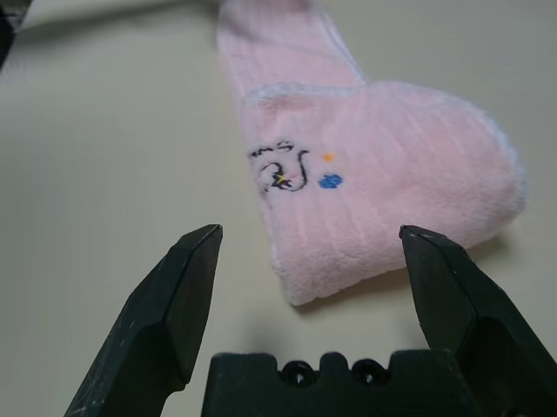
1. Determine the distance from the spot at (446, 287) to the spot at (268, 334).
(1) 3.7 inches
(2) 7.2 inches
(1)
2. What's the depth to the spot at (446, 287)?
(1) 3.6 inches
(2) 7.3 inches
(1)
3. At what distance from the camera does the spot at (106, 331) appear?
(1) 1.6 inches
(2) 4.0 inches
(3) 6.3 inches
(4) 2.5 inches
(3)
